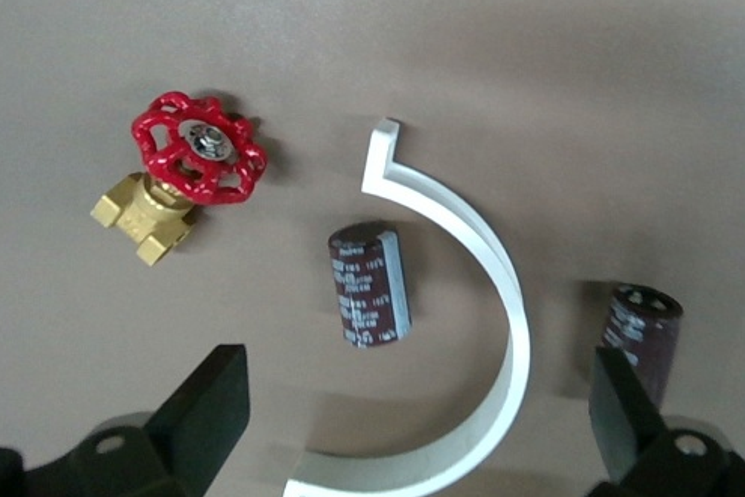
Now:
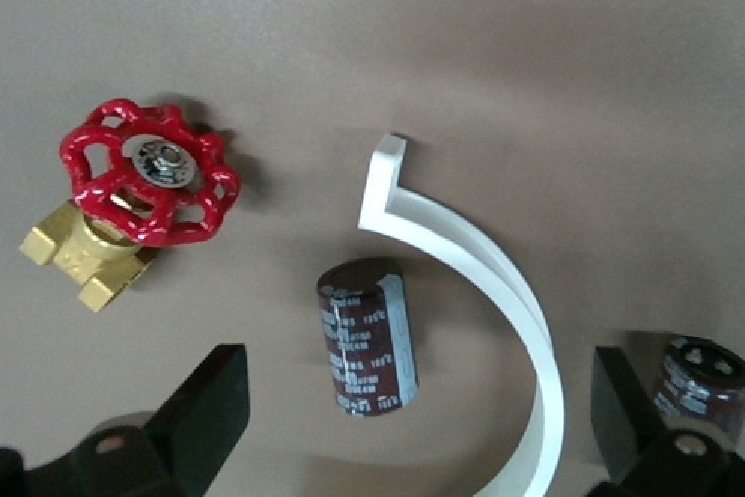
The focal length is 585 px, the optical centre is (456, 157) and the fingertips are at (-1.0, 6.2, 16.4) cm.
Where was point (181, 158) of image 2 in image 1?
[221, 138]
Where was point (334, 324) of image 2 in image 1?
[343, 270]
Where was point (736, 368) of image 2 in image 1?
[669, 305]
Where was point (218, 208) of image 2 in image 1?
[251, 177]
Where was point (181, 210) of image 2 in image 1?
[223, 177]
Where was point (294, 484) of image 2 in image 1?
[308, 415]
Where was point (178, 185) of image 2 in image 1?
[219, 159]
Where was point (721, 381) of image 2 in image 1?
[655, 314]
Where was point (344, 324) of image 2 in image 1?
[351, 269]
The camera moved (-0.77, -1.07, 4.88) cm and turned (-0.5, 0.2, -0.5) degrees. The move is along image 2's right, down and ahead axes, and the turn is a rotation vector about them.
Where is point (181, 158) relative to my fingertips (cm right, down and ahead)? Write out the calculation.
Match in image 1: (221, 138)
Lens distortion: small
With the camera's turn undone = (221, 138) rotated by (0.5, -0.2, 0.5) degrees = (219, 131)
Shift in x = 219 - 181 = 38 px
Pixels from centre = 219 - 456 = -237 px
Depth = (focal length × move right - pixels from centre × move ahead) / shift = (585 × (-0.77) - (-237) × 4.88) / 38 = (-450.45 - (-1156.56)) / 38 = 706.11 / 38 = 18.6 cm
Right of the camera = (x - centre x) × depth / focal length = (181 - 456) × 18.6 / 585 = -8.7 cm
Down from the camera = (y - centre y) × depth / focal length = (158 - 157) × 18.6 / 585 = 0.0 cm
Offset = (right, down, depth) - fingertips = (-8.7, 0.0, 18.6) - (-1.0, 6.2, 16.4) = (-7.7, -6.2, 2.2) cm
Is that point where the fingertips would close? no
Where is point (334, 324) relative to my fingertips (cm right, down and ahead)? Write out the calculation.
Match in image 1: (343, 270)
Lens distortion: small
With the camera's turn undone = (343, 270) rotated by (0.5, -0.2, 0.5) degrees = (340, 264)
Shift in y = 264 - 324 = -60 px
Pixels from centre = 264 - 157 = 107 px
Depth = (focal length × move down - pixels from centre × move ahead) / shift = (585 × (-1.07) - 107 × 4.88) / (-60) = (-625.95 - 522.16) / (-60) = -1148.11 / (-60) = 19.1 cm
Right of the camera = (x - centre x) × depth / focal length = (334 - 456) × 19.1 / 585 = -4.0 cm
Down from the camera = (y - centre y) × depth / focal length = (324 - 157) × 19.1 / 585 = 5.5 cm
Offset = (right, down, depth) - fingertips = (-4.0, 5.5, 19.1) - (-1.0, 6.2, 16.4) = (-3.0, -0.7, 2.7) cm
Is that point where the fingertips would close? no
